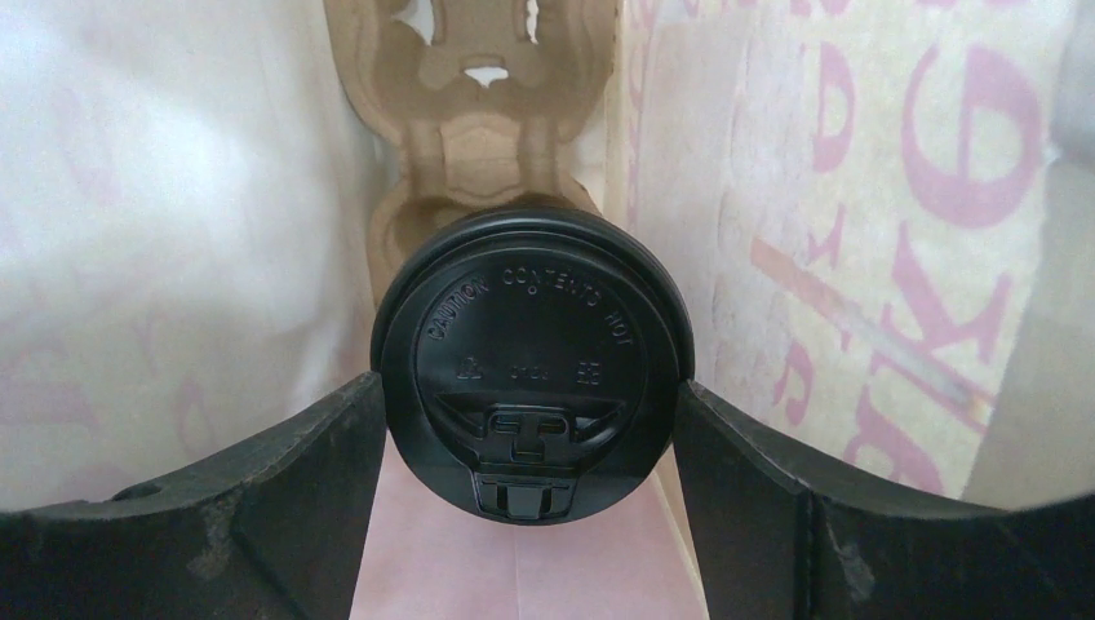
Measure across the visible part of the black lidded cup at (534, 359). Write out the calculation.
Actual size ≈ 8.4 cm
Edge pixels: (500, 211), (572, 520)
Size in the image = √((572 - 500)² + (520 - 211)²) = 317 px
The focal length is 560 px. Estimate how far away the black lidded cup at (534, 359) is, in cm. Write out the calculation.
Depth = focal length · actual size / size in the image = 560 · 8.4 / 317 = 14.8 cm
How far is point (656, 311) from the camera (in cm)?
13.3
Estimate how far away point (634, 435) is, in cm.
14.1
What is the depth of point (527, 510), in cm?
15.0
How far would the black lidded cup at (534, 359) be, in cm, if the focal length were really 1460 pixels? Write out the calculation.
Depth = focal length · actual size / size in the image = 1460 · 8.4 / 317 = 38.7 cm
